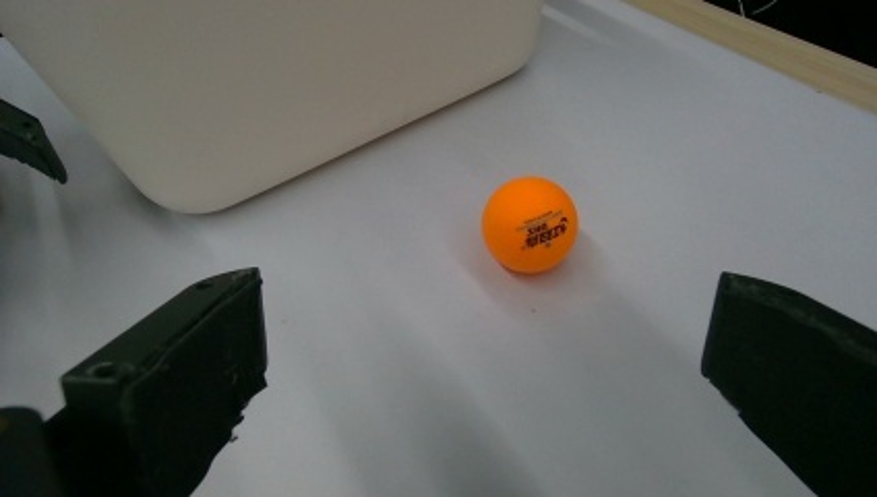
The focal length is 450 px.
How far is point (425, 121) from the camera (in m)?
0.268
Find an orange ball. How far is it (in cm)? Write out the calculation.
Position in the image: (530, 216)
Edge pixels: (495, 258), (563, 190)
Size in the image = √((563 − 495)² + (258 − 190)²) = 96 px
Real size ≈ 3.8 cm
Depth = focal length × real size / size in the image = 450 × 3.8 / 96 = 17.8 cm
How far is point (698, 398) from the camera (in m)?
0.163
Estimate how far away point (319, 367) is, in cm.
17.8
